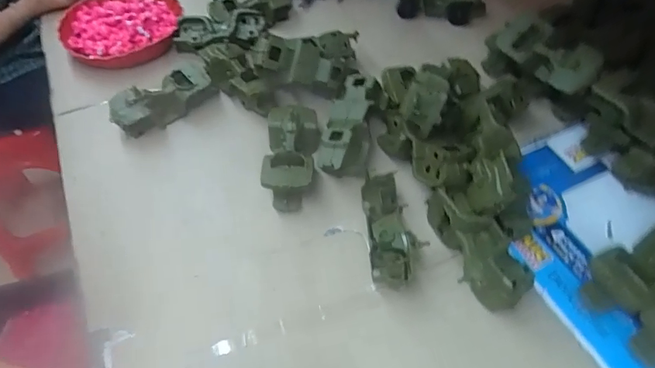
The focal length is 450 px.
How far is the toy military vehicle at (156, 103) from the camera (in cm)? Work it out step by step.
Endpoints: (110, 120), (210, 78)
True span ≈ 19.5 cm
Span in pixels = √((210 - 110)² + (120 - 78)²) = 108 px
Distance = focal length · true span / span in pixels = 450 · 19.5 / 108 = 81.2 cm
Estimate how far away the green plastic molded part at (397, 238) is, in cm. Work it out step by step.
Endpoints: (388, 172), (403, 284)
True span ≈ 16.4 cm
Span in pixels = √((403 - 388)² + (284 - 172)²) = 113 px
Distance = focal length · true span / span in pixels = 450 · 16.4 / 113 = 65.3 cm
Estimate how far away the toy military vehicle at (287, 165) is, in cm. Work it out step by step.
Endpoints: (296, 105), (283, 212)
True span ≈ 17.3 cm
Span in pixels = √((296 - 283)² + (212 - 105)²) = 108 px
Distance = focal length · true span / span in pixels = 450 · 17.3 / 108 = 72.1 cm
